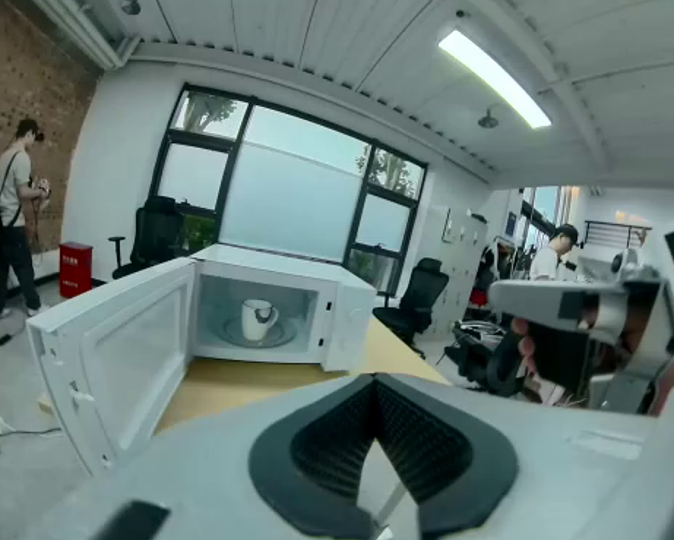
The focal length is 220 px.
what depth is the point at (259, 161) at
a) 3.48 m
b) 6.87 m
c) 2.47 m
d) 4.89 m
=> c
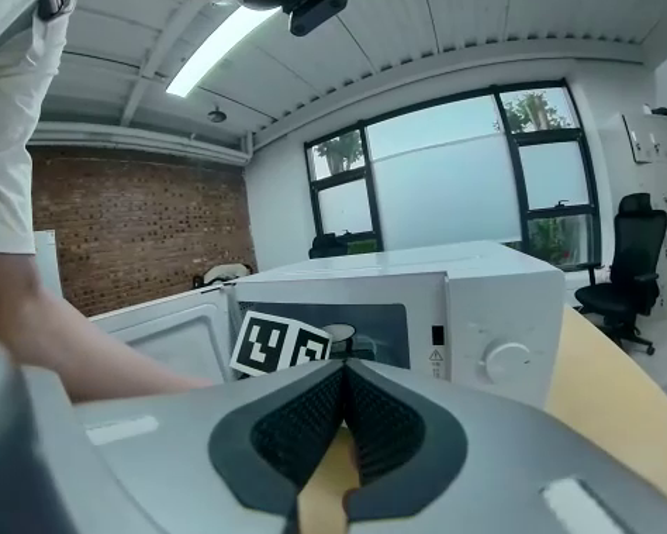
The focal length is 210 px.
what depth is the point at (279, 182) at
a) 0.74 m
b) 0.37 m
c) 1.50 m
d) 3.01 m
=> d
